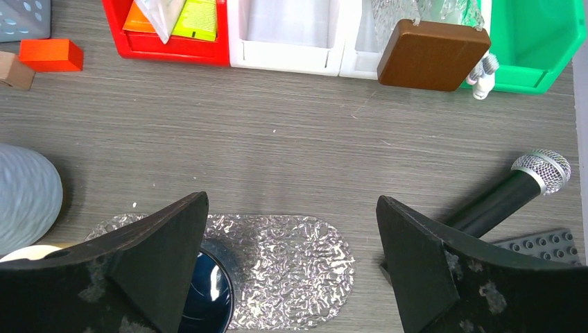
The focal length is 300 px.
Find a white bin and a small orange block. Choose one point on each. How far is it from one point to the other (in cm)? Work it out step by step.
White bin: pixel (286, 32), depth ≈ 36.7 cm
Small orange block: pixel (48, 55), depth ≈ 32.1 cm
Difference in the image plane ≈ 26.0 cm
Depth difference = 36.7 − 32.1 = 4.6 cm
Straight-line distance = √(difference in the image plane² + depth difference²) = √(26.0² + 4.6²) = 26.4 cm
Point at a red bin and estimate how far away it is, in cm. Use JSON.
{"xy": [139, 45], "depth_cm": 31.7}
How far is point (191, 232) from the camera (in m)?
0.131
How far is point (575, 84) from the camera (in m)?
0.388
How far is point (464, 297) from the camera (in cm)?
7.3
